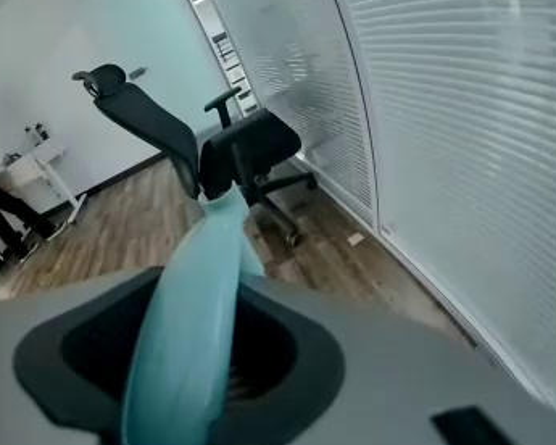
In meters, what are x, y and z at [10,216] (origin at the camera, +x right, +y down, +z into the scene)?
(-3.156, 0.191, 1.834)

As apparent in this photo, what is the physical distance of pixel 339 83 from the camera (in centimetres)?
76.8

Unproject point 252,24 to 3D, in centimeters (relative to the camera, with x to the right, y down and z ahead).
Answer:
(-6.4, -98.1, 97.2)

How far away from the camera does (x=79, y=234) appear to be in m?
1.813

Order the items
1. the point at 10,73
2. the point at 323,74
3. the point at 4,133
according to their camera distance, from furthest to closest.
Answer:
the point at 4,133 > the point at 10,73 > the point at 323,74

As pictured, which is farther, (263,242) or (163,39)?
(163,39)

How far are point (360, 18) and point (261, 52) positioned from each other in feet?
2.513

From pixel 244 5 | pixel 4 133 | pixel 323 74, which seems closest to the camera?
pixel 323 74

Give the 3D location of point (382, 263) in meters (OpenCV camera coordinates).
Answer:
(0.422, 0.173, 1.038)

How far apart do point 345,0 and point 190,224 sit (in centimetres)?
146.0

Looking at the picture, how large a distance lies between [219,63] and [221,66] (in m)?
0.039

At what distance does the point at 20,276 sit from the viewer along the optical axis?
1.500 m

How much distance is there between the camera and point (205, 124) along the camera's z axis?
8.021 ft

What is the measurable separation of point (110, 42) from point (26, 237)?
2594 mm

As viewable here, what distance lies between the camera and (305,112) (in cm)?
111.9

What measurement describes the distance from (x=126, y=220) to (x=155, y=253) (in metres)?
0.652

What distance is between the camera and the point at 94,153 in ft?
6.900

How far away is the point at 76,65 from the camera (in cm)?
148.6

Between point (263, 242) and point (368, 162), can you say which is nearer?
point (368, 162)

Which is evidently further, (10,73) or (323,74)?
(10,73)

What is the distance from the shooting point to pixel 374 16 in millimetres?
470

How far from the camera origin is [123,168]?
2.348 m

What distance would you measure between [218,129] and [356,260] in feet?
6.530
